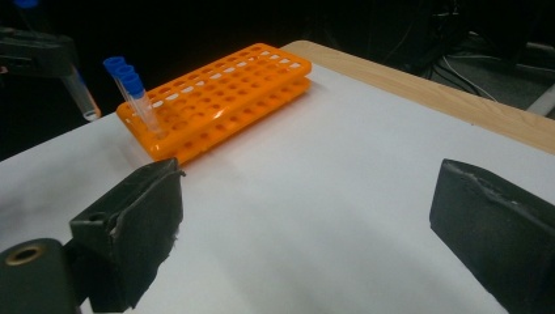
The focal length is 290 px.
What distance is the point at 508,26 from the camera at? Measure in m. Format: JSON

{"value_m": 1.352}

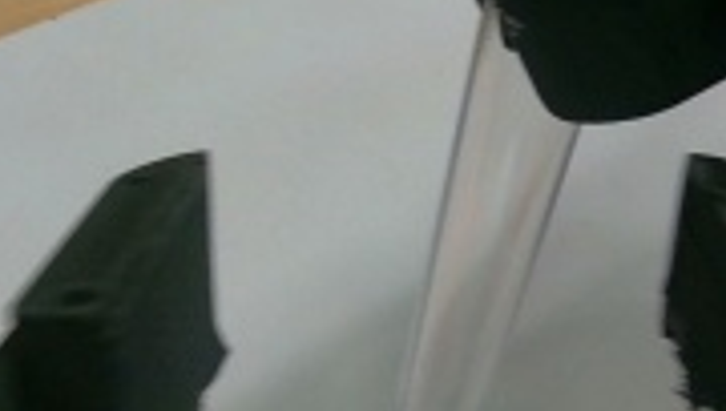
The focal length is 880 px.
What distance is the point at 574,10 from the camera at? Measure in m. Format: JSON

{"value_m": 0.081}

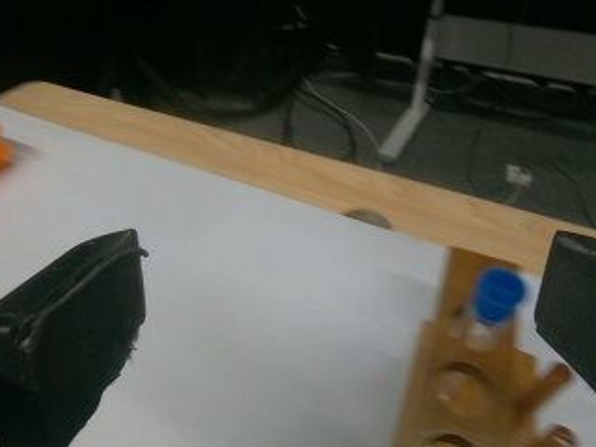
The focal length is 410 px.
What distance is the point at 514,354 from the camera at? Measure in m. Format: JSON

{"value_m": 0.168}

